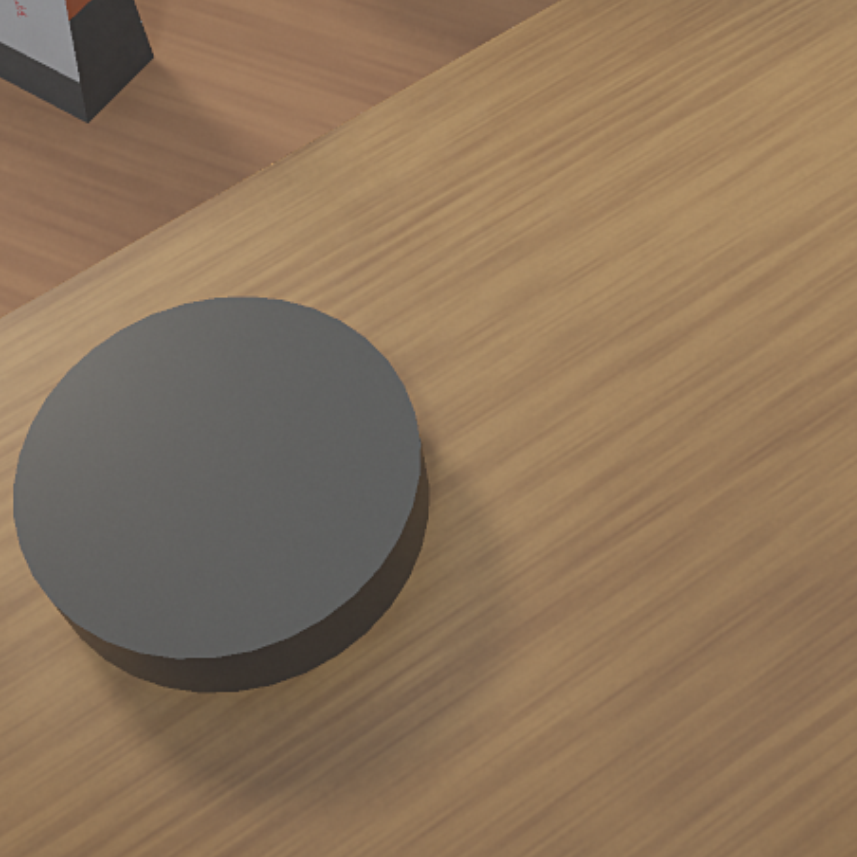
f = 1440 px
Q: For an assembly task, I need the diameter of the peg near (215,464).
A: 1.6 in
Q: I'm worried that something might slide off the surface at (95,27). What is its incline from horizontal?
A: 90 deg
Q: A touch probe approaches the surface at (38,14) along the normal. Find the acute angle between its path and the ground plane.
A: 13 deg
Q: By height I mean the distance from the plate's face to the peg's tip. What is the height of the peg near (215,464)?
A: 0.4 in
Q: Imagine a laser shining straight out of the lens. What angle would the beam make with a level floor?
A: 59 deg
